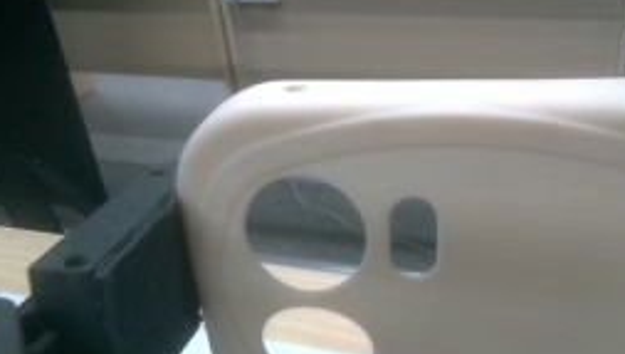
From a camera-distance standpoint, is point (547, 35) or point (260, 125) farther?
point (547, 35)

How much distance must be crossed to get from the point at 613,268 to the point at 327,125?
4.4 centimetres

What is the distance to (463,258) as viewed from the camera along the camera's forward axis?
0.242 feet

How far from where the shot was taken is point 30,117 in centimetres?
146.0

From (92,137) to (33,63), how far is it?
0.998 m

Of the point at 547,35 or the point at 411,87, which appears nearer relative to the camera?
the point at 411,87

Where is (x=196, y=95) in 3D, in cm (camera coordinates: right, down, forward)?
(-52.9, -38.4, 259.4)

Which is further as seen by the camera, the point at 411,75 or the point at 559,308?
the point at 411,75

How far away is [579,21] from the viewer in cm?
131.0

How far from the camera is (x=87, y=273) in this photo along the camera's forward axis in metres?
0.067

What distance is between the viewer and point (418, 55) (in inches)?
60.59

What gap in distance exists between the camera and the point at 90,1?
184.0cm

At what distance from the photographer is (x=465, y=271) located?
0.074 m

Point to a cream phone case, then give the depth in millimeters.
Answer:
(473, 253), 73 millimeters

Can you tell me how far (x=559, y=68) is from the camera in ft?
4.568

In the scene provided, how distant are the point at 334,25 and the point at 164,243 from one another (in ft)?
5.175

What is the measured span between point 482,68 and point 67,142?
3.731 ft

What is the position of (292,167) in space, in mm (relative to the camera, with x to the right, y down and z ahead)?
(-2, -1, 74)
